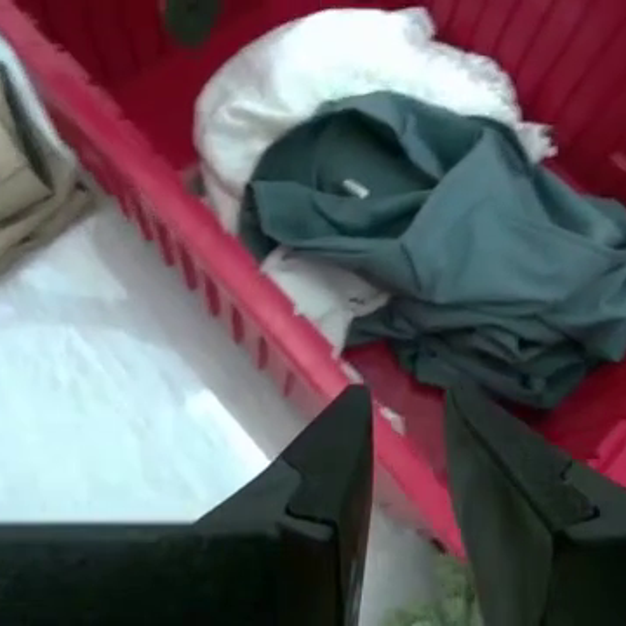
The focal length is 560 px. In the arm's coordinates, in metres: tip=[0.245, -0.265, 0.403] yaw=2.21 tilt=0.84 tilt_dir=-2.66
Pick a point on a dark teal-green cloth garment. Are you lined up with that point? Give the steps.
Dark teal-green cloth garment: pixel (397, 190)
Spot straight below the gripper: (281, 550)
Offset right in the picture ≈ 0.076 m
Offset up in the picture ≈ 0.278 m
Picture right, in the arm's axes = (cos(yaw), sin(yaw)) = (cos(2.21), sin(2.21)) = (-0.597, 0.803)
Picture up, in the arm's axes = (-sin(yaw), cos(yaw)) = (-0.803, -0.597)
Move = offset right * picture right + offset up * picture up = 0.076 * (-0.597, 0.803) + 0.278 * (-0.803, -0.597) = (-0.269, -0.105) m
Goal = tip + move = (0.245, -0.265) + (-0.269, -0.105) = (-0.024, -0.370) m
Length of the move = sqrt((-0.269)^2 + (-0.105)^2) = 0.289 m
Lined up (within 0.02 m)? 0.289 >= 0.02, so no
